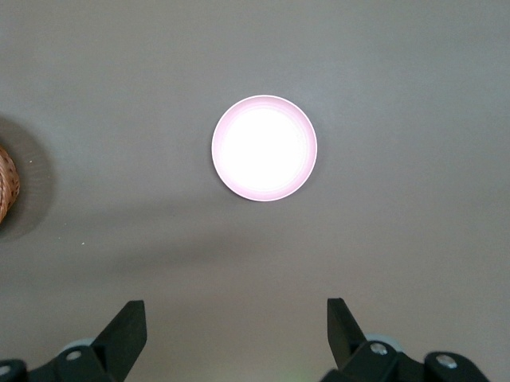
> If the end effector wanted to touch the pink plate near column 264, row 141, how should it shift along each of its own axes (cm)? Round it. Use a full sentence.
The move that takes the tool tip to the pink plate, in its own frame, is 3 cm right, 11 cm up and 43 cm forward.
